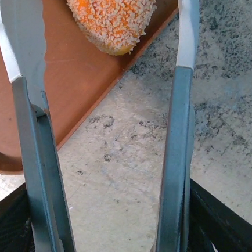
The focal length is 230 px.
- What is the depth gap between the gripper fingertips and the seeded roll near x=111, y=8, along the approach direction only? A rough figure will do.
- Looks like 3 in.
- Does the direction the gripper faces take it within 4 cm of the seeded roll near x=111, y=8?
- no
